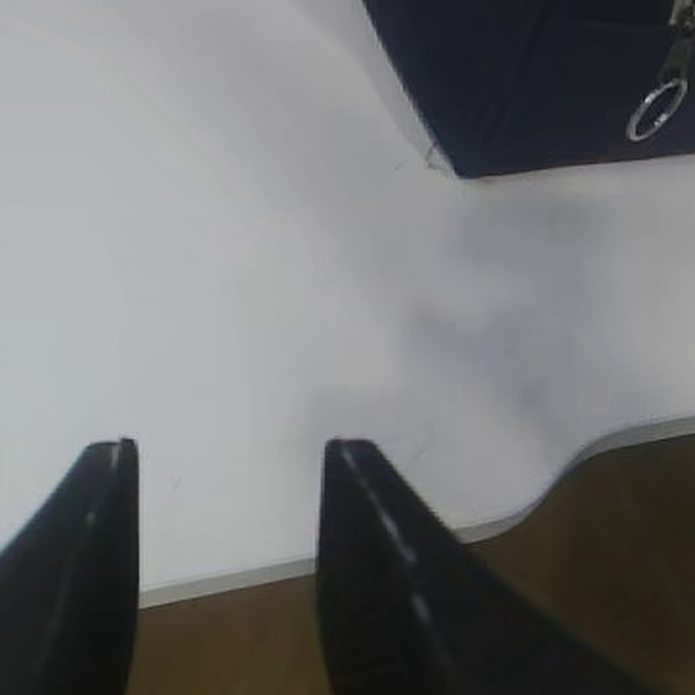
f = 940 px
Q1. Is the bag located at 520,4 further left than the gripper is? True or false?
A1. false

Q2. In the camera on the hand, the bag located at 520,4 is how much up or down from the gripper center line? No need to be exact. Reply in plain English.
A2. Relative to where the jaws point in the wrist view, the bag located at 520,4 is 4 centimetres up.

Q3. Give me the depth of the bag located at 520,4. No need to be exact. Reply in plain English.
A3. From where the picture was taken, the bag located at 520,4 is about 39 centimetres away.

